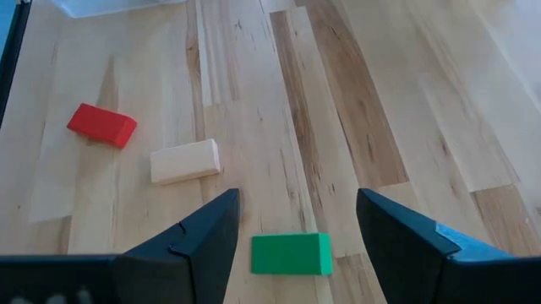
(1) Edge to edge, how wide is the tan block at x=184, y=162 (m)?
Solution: 0.033 m
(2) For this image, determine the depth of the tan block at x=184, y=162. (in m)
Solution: 0.250 m
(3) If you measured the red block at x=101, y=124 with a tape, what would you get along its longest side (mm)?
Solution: 65 mm
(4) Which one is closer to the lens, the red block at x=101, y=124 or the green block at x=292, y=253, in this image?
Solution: The green block
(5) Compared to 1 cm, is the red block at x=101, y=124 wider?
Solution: Yes
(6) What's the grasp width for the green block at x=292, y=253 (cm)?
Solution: 3.0 cm
